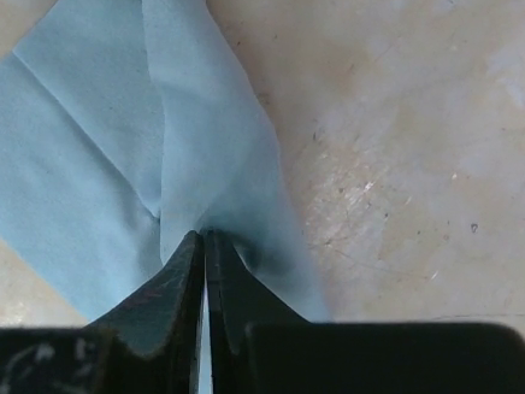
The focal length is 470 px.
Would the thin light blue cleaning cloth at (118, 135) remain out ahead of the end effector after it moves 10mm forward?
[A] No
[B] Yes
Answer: B
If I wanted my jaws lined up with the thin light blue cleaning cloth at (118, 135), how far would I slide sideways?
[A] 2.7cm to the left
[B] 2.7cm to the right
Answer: A
